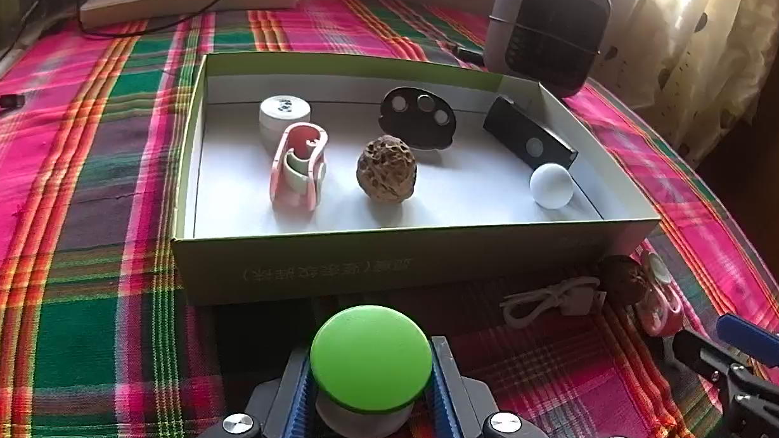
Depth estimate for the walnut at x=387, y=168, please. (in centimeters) 16.9 cm.
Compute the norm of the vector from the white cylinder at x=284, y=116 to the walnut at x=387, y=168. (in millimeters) 62 mm.
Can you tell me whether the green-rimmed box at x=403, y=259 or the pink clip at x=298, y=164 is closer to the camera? The green-rimmed box.
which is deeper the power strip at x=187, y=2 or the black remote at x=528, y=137 The power strip.
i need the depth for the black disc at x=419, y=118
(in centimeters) 21.8 cm.
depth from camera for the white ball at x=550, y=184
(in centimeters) 20.4 cm.
